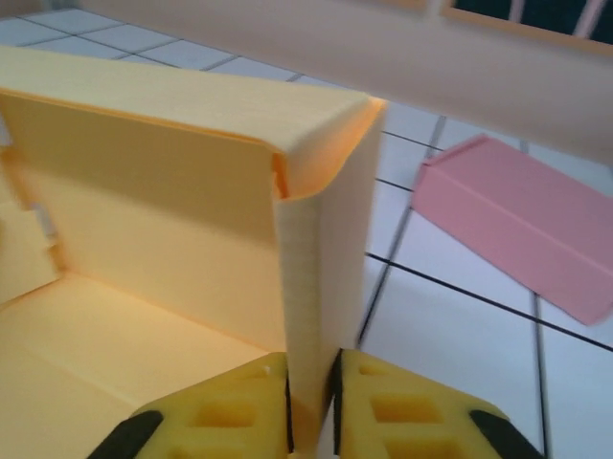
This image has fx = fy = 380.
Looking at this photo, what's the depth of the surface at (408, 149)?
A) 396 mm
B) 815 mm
A) 396 mm
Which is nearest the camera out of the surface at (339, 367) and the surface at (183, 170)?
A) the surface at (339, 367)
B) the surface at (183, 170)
A) the surface at (339, 367)
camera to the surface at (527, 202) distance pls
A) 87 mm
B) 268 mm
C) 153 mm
B) 268 mm
